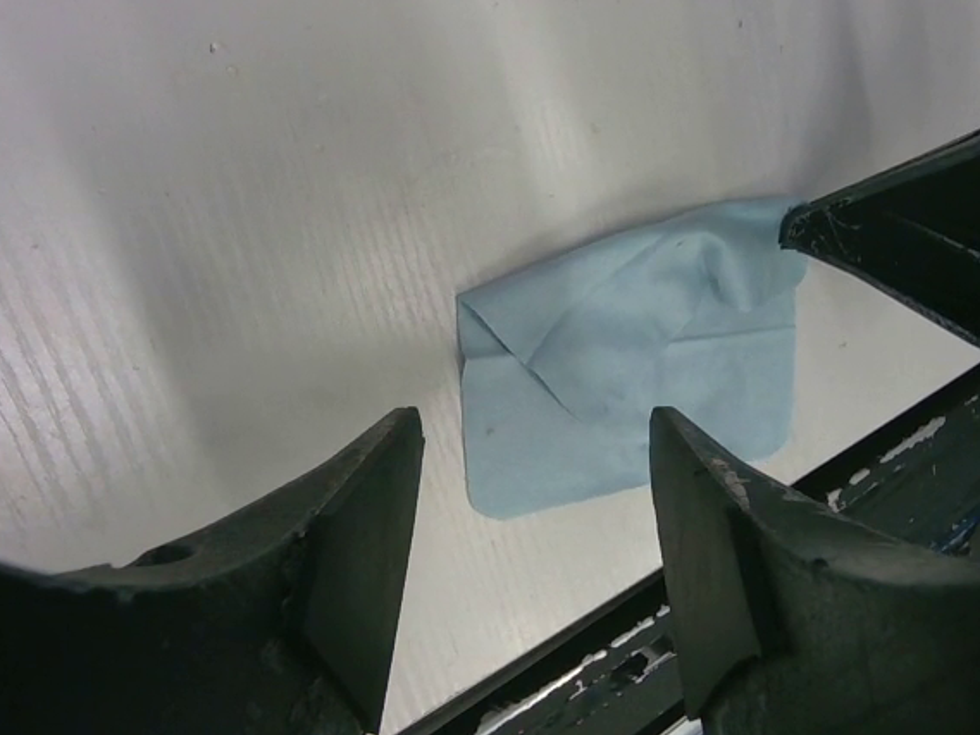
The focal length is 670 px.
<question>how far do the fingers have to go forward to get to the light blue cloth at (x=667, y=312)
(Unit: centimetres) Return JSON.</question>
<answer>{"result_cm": 6.9}</answer>
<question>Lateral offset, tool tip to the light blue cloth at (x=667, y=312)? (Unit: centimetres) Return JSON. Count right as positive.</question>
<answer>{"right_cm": 4.5}</answer>
